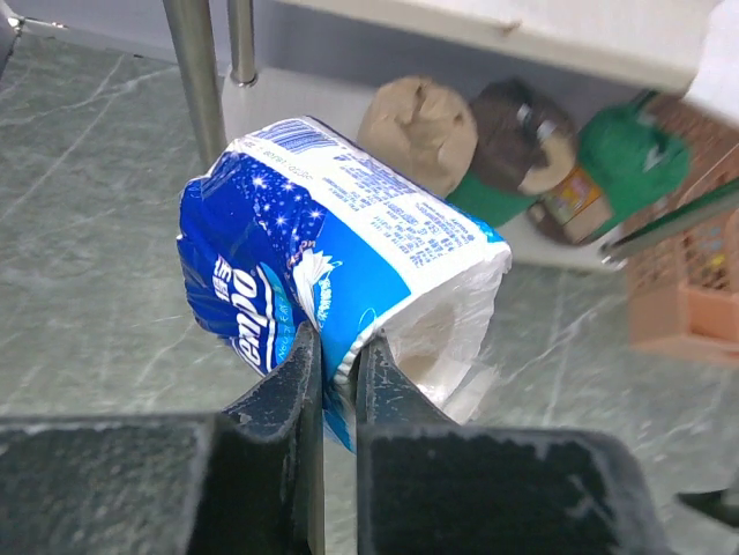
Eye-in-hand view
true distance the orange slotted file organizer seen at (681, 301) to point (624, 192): 182 millimetres
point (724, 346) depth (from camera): 531 millimetres
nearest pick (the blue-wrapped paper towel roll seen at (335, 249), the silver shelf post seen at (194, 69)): the blue-wrapped paper towel roll
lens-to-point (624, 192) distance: 446 millimetres
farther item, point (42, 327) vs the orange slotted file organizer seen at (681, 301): the orange slotted file organizer seen at (681, 301)
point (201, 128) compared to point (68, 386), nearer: point (201, 128)
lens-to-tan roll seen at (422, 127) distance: 394 millimetres
